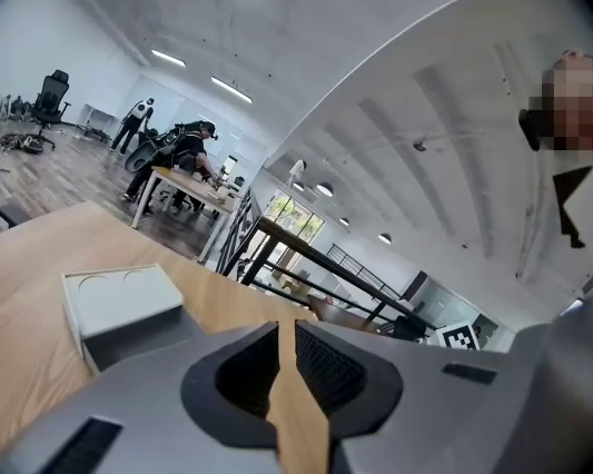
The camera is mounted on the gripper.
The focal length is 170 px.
Quick one: the spot at (375,345) or the spot at (174,339), which is farther out from the camera? the spot at (174,339)
Can you tell how far the spot at (146,210) is from the camera? [cm] 193.7cm
From where this photo was taken, how far away is the spot at (229,266)? [cm] 103.9cm
